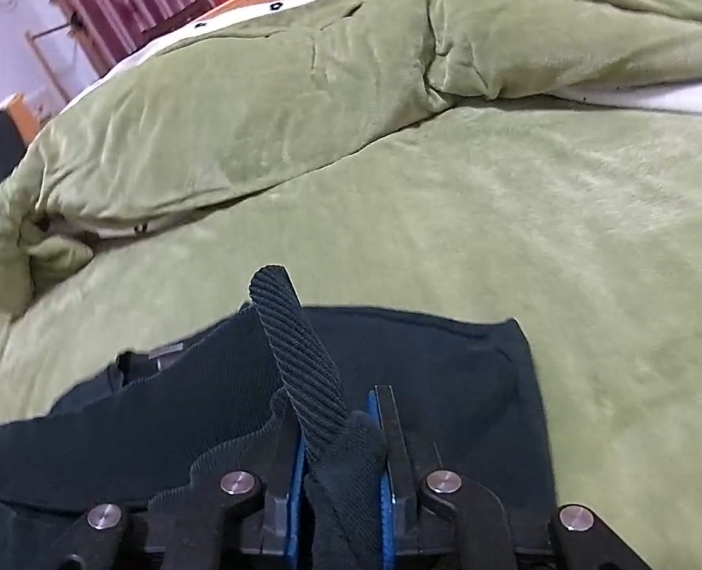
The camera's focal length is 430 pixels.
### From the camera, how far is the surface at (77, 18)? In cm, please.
About 177.0 centimetres from the camera.

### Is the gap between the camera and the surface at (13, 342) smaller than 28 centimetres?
No.

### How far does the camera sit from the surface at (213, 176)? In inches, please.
Around 22.5 inches.

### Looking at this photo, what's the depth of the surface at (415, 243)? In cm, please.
Close to 35.8 centimetres.

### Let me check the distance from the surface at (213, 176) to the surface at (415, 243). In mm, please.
345 millimetres or so.

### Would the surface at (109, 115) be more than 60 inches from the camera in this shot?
No.

